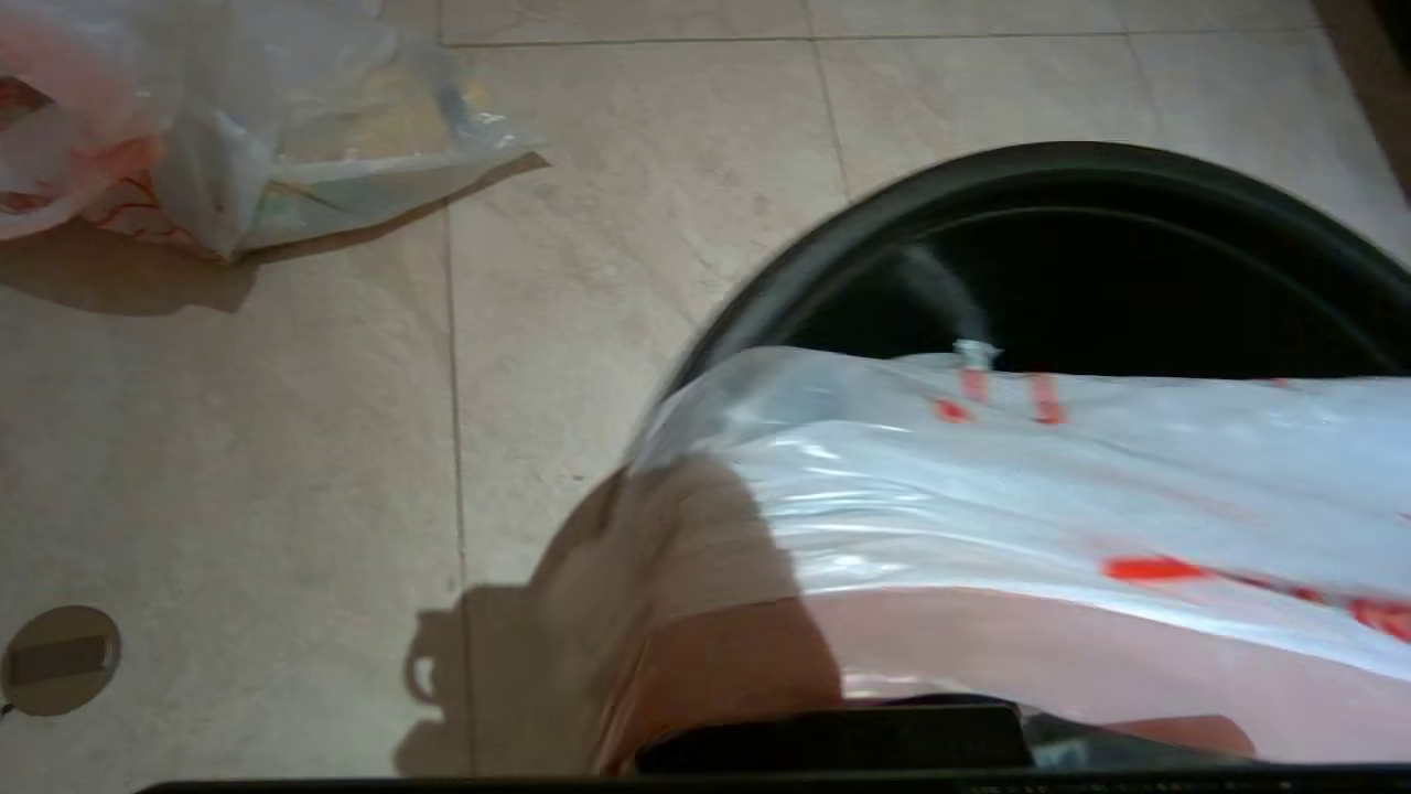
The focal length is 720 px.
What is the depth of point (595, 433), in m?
0.492
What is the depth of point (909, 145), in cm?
61.3
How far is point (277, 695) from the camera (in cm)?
41.6
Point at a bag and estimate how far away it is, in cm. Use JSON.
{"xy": [325, 128], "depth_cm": 45.6}
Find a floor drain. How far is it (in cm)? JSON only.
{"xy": [61, 654], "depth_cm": 40.7}
